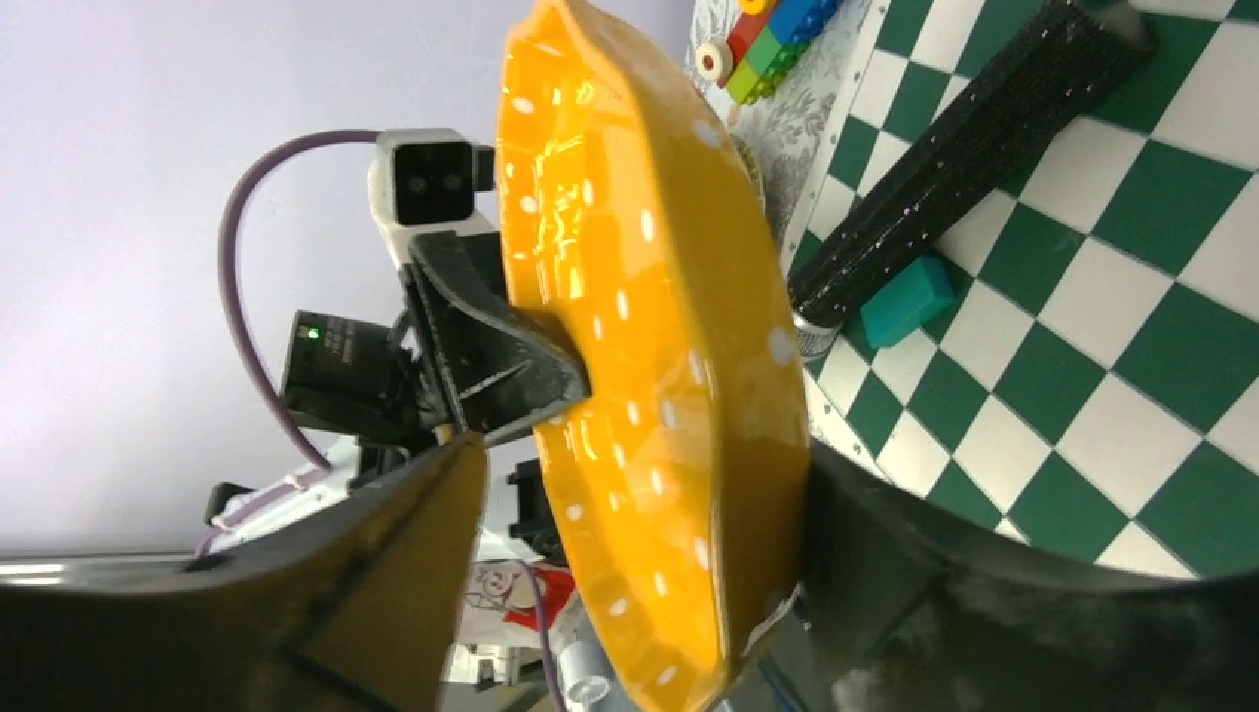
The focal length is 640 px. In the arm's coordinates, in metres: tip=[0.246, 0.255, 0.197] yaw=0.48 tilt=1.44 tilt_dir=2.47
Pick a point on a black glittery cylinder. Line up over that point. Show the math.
Black glittery cylinder: pixel (1077, 51)
Where the gripper would land: (1197, 462)
Offset right in the picture ≈ 0.014 m (measured parallel to the ground, though from here the point appears left of the landing spot)
Offset up in the picture ≈ 0.137 m
Picture right, in the arm's axes = (cos(yaw), sin(yaw)) = (cos(0.48), sin(0.48)) = (0.887, 0.462)
Picture up, in the arm's axes = (-sin(yaw), cos(yaw)) = (-0.462, 0.887)
Move = offset right * picture right + offset up * picture up = 0.014 * (0.887, 0.462) + 0.137 * (-0.462, 0.887) = (-0.051, 0.128) m
New position = tip + move = (0.246, 0.255) + (-0.051, 0.128) = (0.195, 0.383) m
Length of the move = sqrt((-0.051)^2 + 0.128^2) = 0.138 m
Lined up before the move (within 0.02 m)? 0.138 >= 0.02, so no
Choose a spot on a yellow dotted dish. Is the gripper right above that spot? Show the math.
Yellow dotted dish: pixel (588, 134)
Where the gripper would land: (1197, 462)
Offset right in the picture ≈ -0.022 m
Offset up in the picture ≈ 0.096 m
Picture right, in the arm's axes = (cos(yaw), sin(yaw)) = (cos(0.48), sin(0.48)) = (0.887, 0.462)
Picture up, in the arm's axes = (-sin(yaw), cos(yaw)) = (-0.462, 0.887)
Move = offset right * picture right + offset up * picture up = -0.022 * (0.887, 0.462) + 0.096 * (-0.462, 0.887) = (-0.064, 0.075) m
New position = tip + move = (0.246, 0.255) + (-0.064, 0.075) = (0.182, 0.330) m
Length of the move = sqrt((-0.064)^2 + 0.075^2) = 0.099 m
Lined up (within 0.02 m)? 0.099 >= 0.02, so no
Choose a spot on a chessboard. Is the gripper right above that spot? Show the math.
Chessboard: pixel (1056, 411)
Where the gripper would land: (1197, 462)
Offset right in the picture ≈ -0.044 m
Offset up in the picture ≈ 0.024 m
Picture right, in the arm's axes = (cos(yaw), sin(yaw)) = (cos(0.48), sin(0.48)) = (0.887, 0.462)
Picture up, in the arm's axes = (-sin(yaw), cos(yaw)) = (-0.462, 0.887)
Move = offset right * picture right + offset up * picture up = -0.044 * (0.887, 0.462) + 0.024 * (-0.462, 0.887) = (-0.050, 0.001) m
New position = tip + move = (0.246, 0.255) + (-0.050, 0.001) = (0.196, 0.256) m
Length of the move = sqrt((-0.050)^2 + 0.001^2) = 0.050 m
Lined up (within 0.02 m)? 0.050 >= 0.02, so no
